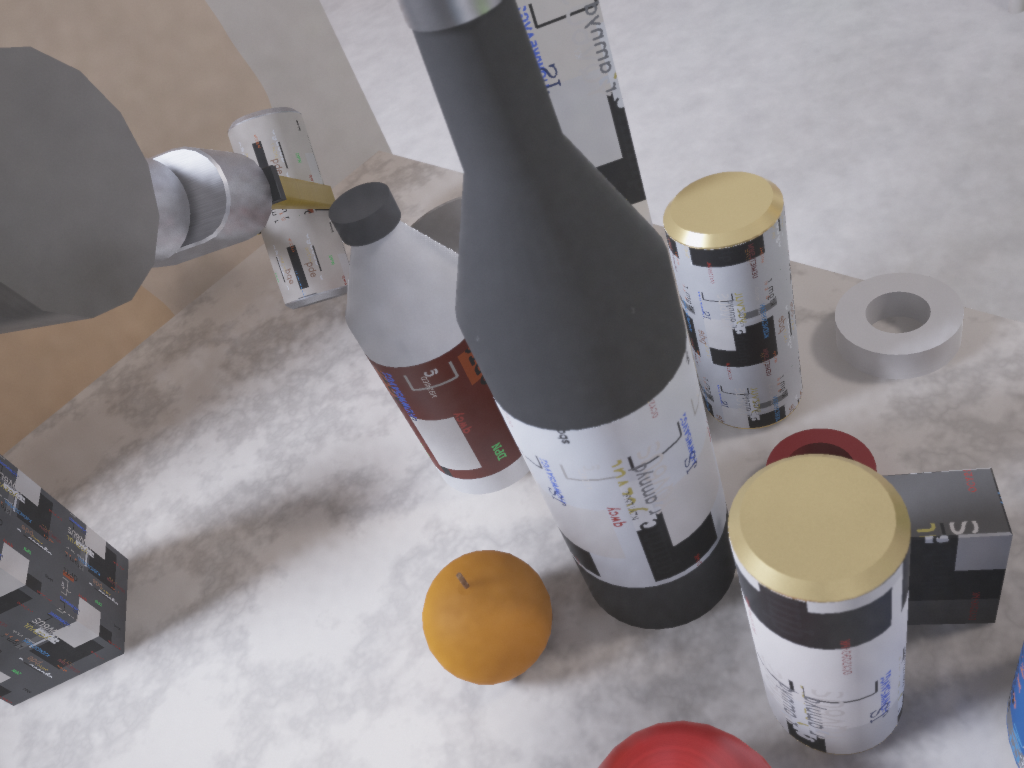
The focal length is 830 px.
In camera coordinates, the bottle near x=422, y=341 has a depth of 0.39 m.
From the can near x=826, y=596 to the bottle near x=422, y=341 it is 0.22 m.
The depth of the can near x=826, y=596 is 0.24 m.
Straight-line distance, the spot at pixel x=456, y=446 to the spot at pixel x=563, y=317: 0.20 m.
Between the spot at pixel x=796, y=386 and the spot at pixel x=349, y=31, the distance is 2.75 m.
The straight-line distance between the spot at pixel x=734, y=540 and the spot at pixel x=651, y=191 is 1.48 m.
